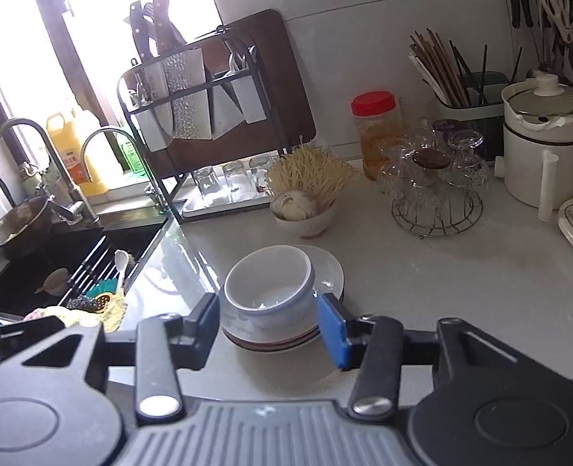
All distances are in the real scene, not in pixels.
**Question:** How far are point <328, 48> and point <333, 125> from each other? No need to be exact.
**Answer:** Somewhere around 18cm.

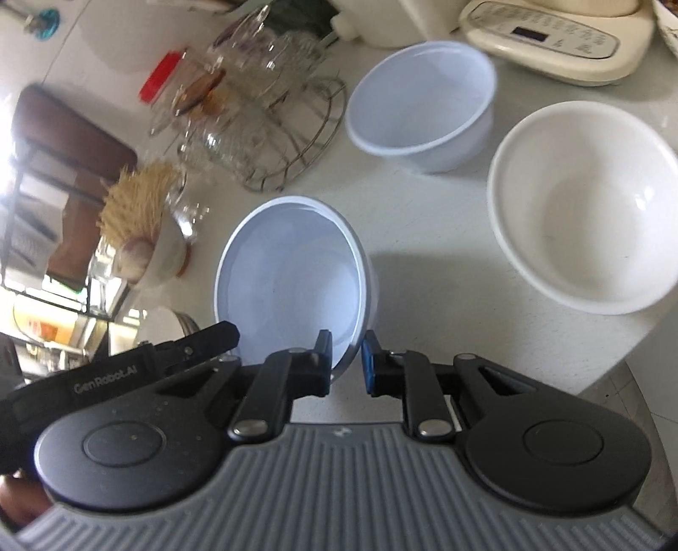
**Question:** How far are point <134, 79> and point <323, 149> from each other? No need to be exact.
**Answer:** Somewhere around 39cm.

